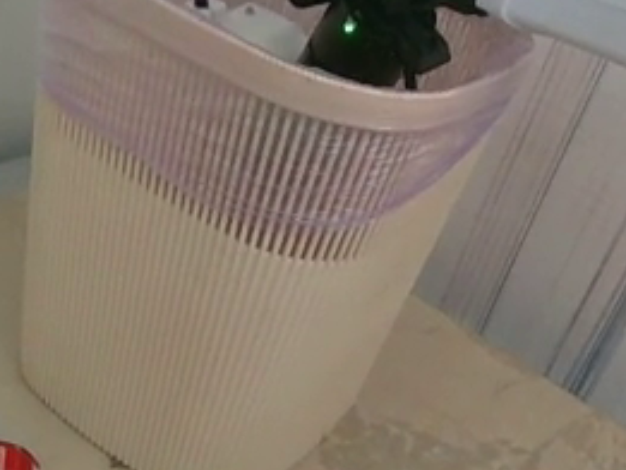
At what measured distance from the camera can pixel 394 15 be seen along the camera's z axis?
474mm

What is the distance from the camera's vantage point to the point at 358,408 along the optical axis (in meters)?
0.69

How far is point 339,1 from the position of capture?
0.49 meters

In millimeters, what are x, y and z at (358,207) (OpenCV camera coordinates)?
(23, -14, 463)

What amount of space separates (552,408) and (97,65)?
1.535ft

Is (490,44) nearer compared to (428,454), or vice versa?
(490,44)

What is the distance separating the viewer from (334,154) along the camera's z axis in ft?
1.43

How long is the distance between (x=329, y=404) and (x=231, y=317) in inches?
5.22

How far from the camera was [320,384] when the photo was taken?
572 millimetres

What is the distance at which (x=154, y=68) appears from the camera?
449 mm

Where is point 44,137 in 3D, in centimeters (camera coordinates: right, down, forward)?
(-14.6, -5.4, 53.6)

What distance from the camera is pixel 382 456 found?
66.0 centimetres

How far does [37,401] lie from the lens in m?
0.62

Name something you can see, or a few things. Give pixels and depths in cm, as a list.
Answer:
- bin (221, 284): 49.4 cm

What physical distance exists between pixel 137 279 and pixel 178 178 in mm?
76

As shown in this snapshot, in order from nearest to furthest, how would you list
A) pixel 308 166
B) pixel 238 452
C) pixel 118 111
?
pixel 308 166
pixel 118 111
pixel 238 452

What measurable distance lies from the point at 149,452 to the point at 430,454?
0.672ft

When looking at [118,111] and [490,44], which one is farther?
[490,44]
